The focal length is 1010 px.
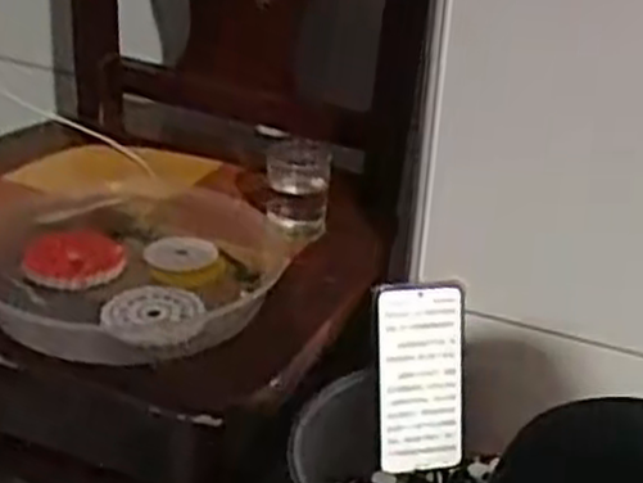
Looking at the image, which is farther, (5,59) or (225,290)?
(5,59)

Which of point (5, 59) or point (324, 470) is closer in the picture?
point (324, 470)

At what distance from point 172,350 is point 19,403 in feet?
0.588

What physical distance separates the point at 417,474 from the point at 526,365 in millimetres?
127

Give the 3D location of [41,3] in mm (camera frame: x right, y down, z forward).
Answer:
(-298, -255, 1168)

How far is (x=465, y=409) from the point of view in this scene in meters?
0.824

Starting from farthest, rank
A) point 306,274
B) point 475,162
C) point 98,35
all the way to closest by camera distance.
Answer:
1. point 98,35
2. point 306,274
3. point 475,162

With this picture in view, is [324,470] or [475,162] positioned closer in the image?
[475,162]

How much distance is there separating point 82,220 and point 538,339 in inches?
15.40

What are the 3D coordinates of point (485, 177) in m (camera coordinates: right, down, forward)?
(0.125, -0.048, 0.760)

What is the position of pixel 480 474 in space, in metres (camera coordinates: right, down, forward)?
(0.128, 0.188, 0.794)

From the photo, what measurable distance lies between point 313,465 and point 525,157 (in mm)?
306

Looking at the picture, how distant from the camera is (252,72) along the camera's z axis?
1.050 meters

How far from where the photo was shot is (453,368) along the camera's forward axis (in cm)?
81.7

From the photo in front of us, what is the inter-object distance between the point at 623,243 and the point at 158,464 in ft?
1.413

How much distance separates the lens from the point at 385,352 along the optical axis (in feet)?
2.654

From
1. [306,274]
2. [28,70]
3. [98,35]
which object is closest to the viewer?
[306,274]

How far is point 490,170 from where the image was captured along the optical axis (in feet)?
2.469

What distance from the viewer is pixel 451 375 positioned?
2.686 feet

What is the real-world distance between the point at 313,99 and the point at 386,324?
319 mm

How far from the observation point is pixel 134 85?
1.088 metres

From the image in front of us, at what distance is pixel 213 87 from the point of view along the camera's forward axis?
1.084 meters

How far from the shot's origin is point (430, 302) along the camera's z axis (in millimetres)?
805
